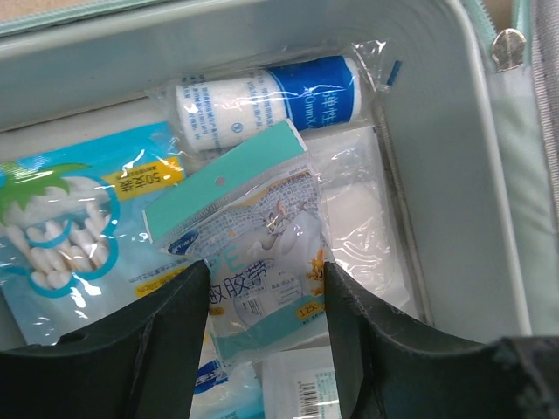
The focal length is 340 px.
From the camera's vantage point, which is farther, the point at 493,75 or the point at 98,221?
the point at 98,221

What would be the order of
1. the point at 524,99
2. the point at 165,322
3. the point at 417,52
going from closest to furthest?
the point at 165,322 < the point at 524,99 < the point at 417,52

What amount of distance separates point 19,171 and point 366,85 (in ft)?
0.533

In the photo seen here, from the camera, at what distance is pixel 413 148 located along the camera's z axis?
171mm

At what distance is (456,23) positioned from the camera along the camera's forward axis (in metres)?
0.119

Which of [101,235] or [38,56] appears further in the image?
[101,235]

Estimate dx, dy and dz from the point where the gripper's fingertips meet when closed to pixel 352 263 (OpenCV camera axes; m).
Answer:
(0.045, 0.003, 0.037)

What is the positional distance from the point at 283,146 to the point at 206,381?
127 mm

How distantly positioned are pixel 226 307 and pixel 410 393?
9.9cm

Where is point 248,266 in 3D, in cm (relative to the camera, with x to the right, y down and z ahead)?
(-1.5, 2.2, 13.8)

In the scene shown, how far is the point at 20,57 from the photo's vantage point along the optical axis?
0.304 feet

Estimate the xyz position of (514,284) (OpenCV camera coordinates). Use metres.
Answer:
(0.093, 0.029, 0.136)

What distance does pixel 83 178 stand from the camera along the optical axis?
152mm

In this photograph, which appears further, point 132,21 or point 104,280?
point 104,280

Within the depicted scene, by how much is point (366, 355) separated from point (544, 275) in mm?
105

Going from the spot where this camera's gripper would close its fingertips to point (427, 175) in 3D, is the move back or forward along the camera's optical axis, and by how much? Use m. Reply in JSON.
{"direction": "forward", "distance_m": 0.019}

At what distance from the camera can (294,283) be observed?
14.0 cm

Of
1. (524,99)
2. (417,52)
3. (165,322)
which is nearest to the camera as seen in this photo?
(165,322)

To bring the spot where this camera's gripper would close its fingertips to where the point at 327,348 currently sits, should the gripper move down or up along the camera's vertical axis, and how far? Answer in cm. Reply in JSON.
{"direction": "down", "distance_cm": 4.8}

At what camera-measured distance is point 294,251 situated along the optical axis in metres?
0.138

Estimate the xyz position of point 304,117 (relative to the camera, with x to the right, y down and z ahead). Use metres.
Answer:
(0.009, -0.043, 0.153)

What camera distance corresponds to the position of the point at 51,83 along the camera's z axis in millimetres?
117

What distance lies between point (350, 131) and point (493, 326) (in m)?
0.116

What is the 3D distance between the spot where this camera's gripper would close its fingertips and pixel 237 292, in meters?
0.017

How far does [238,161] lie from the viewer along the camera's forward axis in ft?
0.472

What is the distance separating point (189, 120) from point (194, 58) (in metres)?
0.024

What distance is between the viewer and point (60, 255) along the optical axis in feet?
0.495
